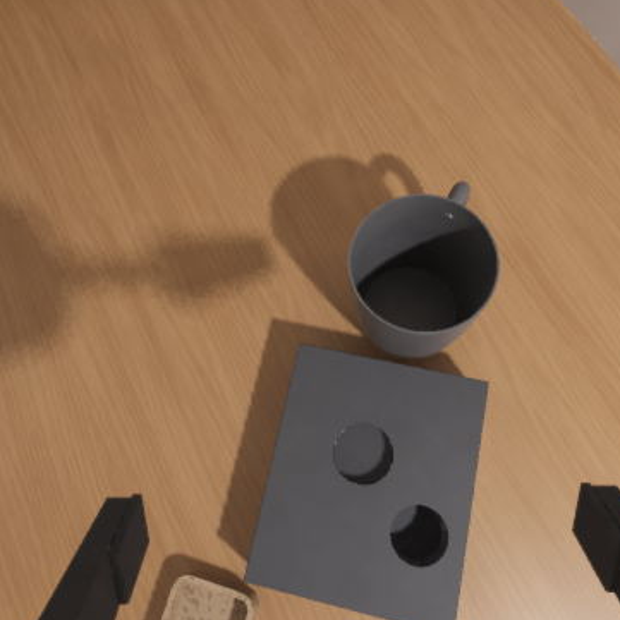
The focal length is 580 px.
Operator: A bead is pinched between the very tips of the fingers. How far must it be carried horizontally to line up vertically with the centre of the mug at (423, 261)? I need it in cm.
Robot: 11.5
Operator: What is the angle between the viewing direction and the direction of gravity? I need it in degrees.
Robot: 17
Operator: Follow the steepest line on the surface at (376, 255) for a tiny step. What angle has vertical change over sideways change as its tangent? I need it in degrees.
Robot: 85
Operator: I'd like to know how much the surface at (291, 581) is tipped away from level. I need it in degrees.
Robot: 0
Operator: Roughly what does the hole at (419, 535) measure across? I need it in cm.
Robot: 3.0
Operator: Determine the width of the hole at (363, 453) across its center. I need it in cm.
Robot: 3.3
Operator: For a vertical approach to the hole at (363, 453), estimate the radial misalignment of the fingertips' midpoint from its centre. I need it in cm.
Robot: 2.1
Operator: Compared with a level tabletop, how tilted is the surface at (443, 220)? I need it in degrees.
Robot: 89
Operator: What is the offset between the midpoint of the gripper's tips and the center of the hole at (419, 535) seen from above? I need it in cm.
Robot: 3.6
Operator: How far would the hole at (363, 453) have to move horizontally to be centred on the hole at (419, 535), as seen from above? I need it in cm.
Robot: 5.0
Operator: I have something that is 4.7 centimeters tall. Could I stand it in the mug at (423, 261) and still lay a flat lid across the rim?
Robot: Yep.
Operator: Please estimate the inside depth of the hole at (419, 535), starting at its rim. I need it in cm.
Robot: 2.8
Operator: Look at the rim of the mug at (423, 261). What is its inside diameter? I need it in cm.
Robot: 7.2
